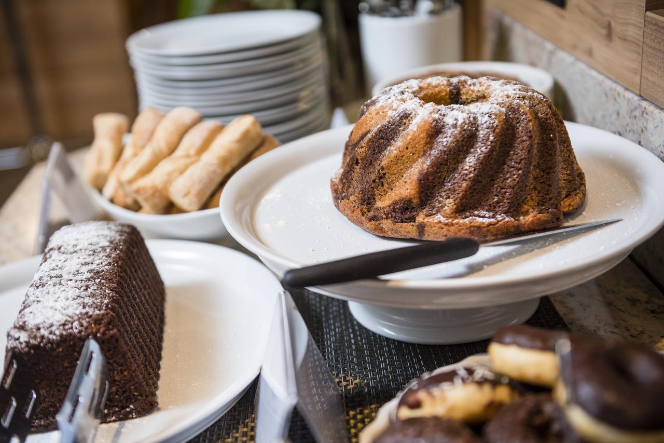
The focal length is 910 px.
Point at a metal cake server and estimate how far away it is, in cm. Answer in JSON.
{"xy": [410, 258], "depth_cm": 58.6}
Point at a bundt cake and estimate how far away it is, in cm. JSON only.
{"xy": [458, 161], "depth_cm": 66.4}
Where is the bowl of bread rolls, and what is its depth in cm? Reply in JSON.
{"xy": [170, 169], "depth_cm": 90.5}
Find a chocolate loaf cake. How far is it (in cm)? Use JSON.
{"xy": [97, 309], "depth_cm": 65.3}
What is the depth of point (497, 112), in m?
0.66
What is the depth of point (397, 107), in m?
0.69
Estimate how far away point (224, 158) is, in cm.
90.2
